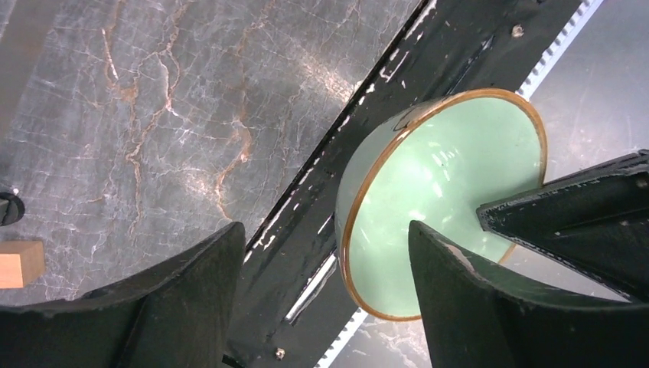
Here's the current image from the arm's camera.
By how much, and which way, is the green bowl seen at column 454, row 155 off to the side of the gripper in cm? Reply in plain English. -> Looks like 6.9 cm right.
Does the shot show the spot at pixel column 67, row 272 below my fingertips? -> Yes.
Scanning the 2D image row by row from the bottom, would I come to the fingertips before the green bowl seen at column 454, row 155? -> Yes.
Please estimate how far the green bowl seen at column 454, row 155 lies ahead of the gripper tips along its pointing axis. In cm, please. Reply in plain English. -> 4.3 cm from the fingertips.
